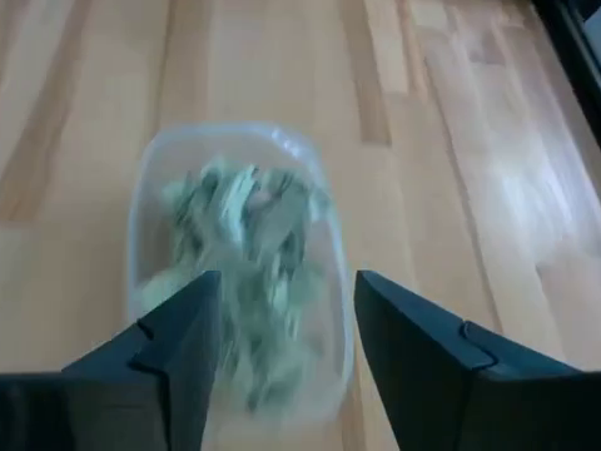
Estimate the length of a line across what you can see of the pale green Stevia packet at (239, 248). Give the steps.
Actual span ≈ 10.1 cm
Edge pixels: (219, 378), (253, 166)
Span in pixels = √((253 - 219)² + (378 - 166)²) = 215 px
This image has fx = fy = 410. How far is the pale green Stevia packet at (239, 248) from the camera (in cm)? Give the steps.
Depth = focal length × actual span / span in pixels = 410 × 10.1 / 215 = 19.3 cm
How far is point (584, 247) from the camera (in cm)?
27.8
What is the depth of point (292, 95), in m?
0.293
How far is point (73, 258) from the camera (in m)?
0.216
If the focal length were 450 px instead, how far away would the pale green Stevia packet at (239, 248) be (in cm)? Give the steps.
Depth = focal length × actual span / span in pixels = 450 × 10.1 / 215 = 21.1 cm
